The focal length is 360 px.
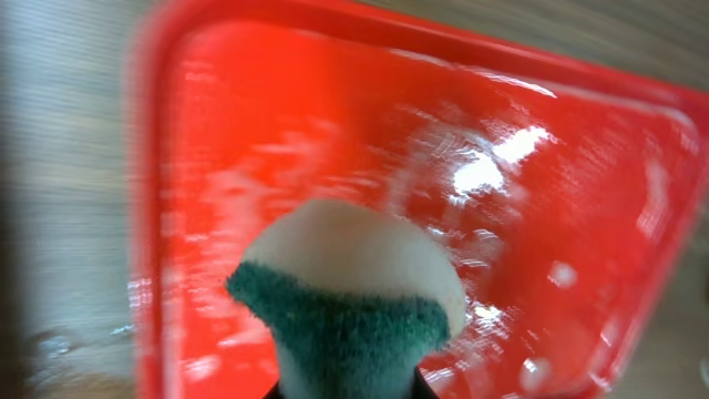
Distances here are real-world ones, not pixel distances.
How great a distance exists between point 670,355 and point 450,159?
0.394 meters

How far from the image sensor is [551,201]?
0.259m

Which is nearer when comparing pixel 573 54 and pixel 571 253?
pixel 573 54

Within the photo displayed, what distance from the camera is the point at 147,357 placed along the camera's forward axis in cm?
19.4

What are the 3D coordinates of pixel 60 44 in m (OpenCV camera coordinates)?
(-0.123, -0.065, 0.148)

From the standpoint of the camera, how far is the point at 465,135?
21.8 centimetres

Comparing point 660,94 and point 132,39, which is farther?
point 660,94

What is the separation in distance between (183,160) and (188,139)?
0.011 metres

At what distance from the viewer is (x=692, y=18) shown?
248 millimetres

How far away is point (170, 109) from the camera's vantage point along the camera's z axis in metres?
0.165

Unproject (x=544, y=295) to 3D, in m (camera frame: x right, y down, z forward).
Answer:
(0.154, 0.077, 0.292)

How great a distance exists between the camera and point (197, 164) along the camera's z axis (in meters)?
0.176

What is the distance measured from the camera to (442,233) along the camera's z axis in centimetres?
23.7

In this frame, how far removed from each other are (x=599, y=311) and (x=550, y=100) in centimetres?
21.4

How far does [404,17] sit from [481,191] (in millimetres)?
120

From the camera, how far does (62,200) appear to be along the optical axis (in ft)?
0.546

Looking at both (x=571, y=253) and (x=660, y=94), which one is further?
(x=571, y=253)
